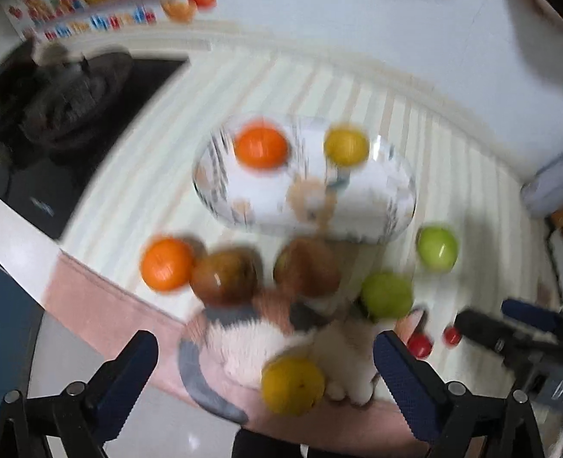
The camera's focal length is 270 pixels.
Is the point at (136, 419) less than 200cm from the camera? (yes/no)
Yes
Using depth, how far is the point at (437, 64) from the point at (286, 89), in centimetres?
26.9cm
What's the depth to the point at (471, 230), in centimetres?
35.0cm
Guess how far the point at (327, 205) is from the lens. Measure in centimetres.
32.6cm
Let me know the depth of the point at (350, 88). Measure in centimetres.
42.4cm
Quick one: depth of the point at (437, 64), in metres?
0.323m
